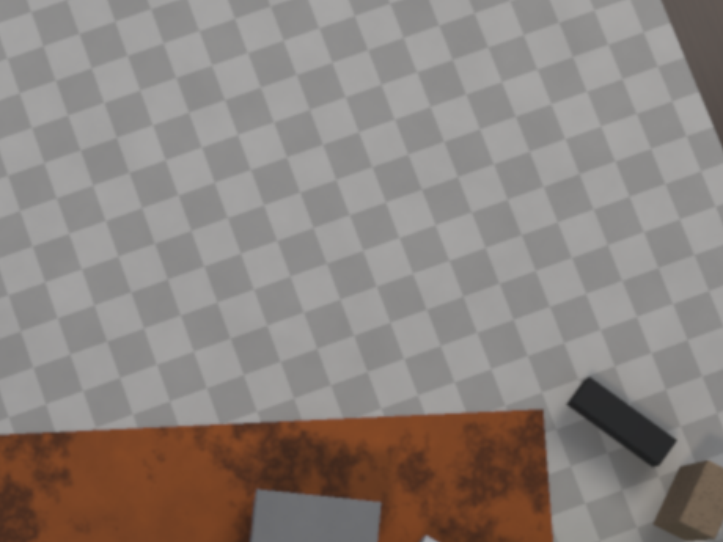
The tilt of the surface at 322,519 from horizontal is 0°.
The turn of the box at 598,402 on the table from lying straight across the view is 36°.
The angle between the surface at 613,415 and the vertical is 90°.
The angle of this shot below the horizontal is 78°.
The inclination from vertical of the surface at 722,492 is 90°.
